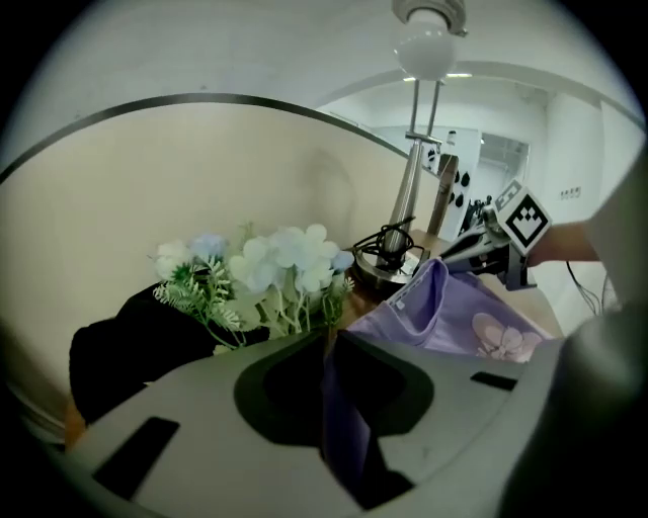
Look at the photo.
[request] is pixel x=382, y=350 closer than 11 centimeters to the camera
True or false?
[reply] True
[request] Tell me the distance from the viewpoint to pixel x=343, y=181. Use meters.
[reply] 0.281 meters
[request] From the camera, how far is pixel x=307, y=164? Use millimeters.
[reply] 221 millimeters
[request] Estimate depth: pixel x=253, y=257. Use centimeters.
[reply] 9.9 centimeters
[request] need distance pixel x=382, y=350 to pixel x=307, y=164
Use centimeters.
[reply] 25.6 centimeters
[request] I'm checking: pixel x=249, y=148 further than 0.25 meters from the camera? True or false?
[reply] False
